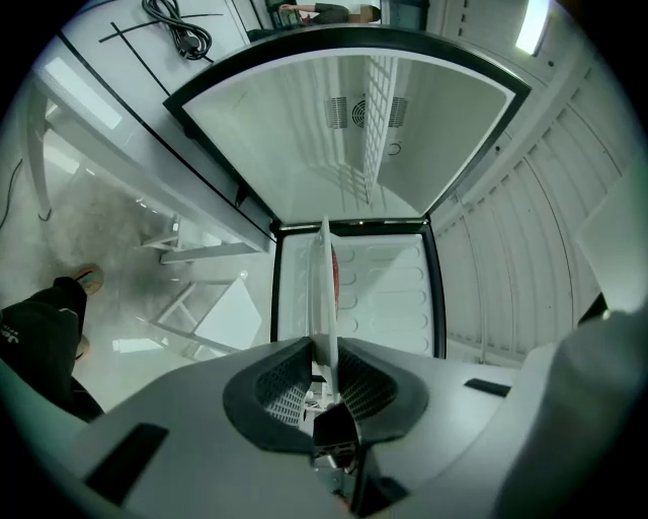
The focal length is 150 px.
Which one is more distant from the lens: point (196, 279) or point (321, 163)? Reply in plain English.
Between point (196, 279) and point (321, 163), the more distant from the lens is point (196, 279).
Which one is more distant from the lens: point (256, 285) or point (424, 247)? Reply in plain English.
Between point (256, 285) and point (424, 247), the more distant from the lens is point (256, 285).
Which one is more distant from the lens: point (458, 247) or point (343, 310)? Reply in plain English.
Between point (458, 247) and point (343, 310), the more distant from the lens is point (458, 247).
